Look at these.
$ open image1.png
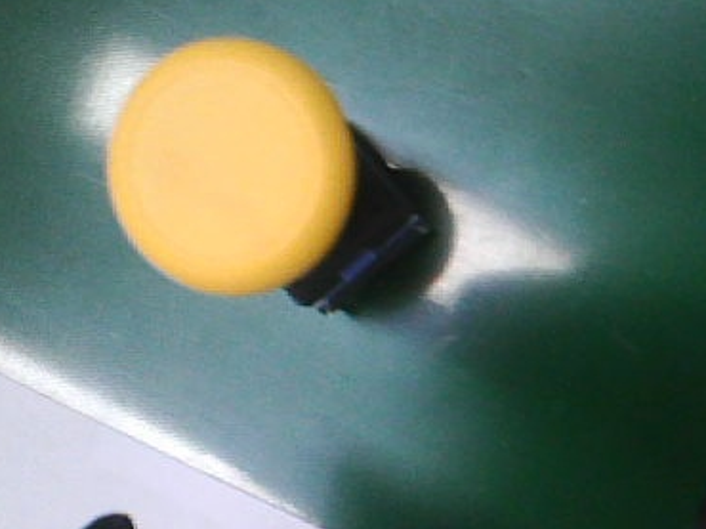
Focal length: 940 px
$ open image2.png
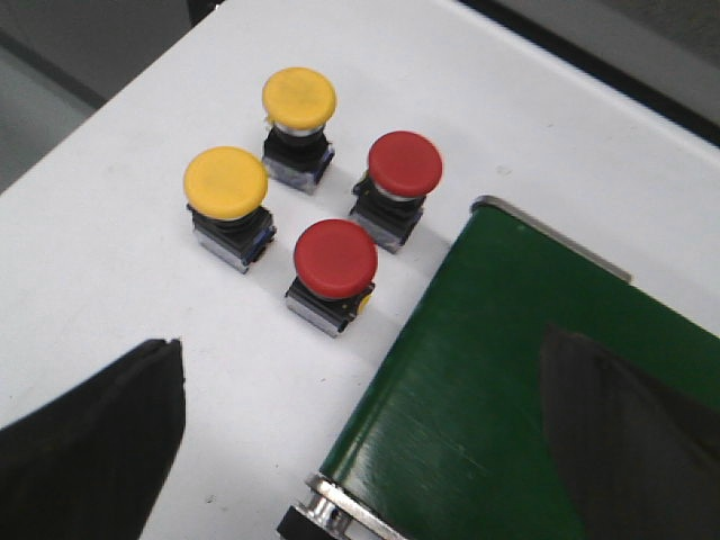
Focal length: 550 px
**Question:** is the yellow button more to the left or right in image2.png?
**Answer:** left

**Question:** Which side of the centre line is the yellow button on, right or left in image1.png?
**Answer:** left

